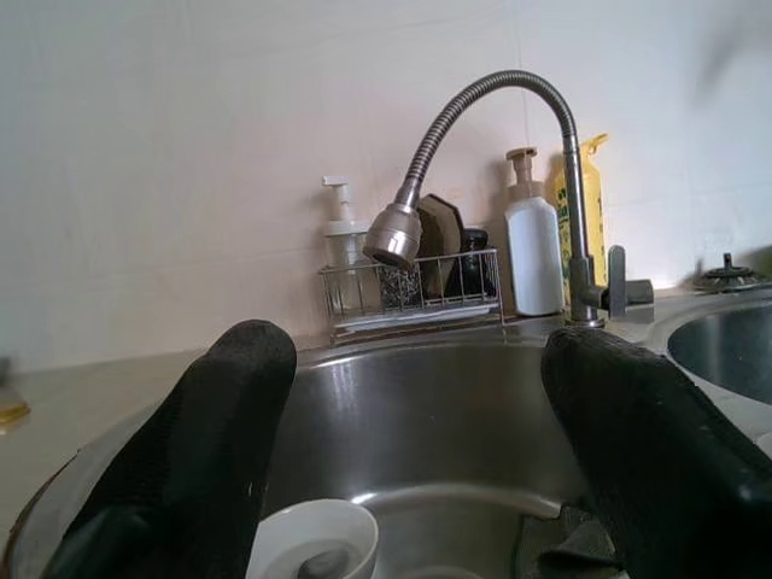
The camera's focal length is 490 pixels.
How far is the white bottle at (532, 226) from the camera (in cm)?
54.0
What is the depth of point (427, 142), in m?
0.386
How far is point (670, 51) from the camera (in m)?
0.571
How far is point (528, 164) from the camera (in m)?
0.544
